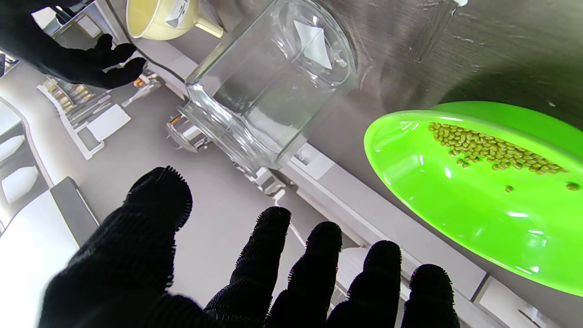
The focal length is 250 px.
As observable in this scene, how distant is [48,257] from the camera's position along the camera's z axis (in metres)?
0.50

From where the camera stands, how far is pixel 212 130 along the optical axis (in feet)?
0.66

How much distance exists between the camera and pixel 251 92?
0.666 feet

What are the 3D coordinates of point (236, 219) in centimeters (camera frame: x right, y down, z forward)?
(-9.6, 9.0, 49.1)

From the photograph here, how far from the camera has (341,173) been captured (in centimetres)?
51.8

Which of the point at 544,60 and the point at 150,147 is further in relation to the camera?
the point at 150,147

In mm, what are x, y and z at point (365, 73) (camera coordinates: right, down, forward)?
(73, -91, 225)

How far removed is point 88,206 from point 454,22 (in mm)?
674

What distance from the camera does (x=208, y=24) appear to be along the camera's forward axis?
0.39 m

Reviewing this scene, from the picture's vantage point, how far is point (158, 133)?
0.62 m

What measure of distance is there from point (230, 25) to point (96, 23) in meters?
0.80

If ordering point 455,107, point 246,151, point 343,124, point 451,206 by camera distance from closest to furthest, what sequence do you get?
1. point 455,107
2. point 246,151
3. point 451,206
4. point 343,124

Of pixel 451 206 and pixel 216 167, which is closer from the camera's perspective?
pixel 451 206

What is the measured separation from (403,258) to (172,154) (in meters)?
0.53

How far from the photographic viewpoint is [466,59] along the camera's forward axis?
0.15m

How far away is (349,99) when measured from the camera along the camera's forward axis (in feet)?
0.93

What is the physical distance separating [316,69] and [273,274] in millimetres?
185

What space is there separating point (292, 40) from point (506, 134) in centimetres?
17.5

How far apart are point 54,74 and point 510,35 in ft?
1.33

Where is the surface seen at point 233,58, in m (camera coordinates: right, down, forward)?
(-0.040, -0.092, 0.197)

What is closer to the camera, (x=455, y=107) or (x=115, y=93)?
(x=455, y=107)

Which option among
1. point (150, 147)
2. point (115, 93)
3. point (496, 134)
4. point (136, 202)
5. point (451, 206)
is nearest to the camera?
point (136, 202)

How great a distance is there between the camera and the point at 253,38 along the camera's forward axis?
0.20 m
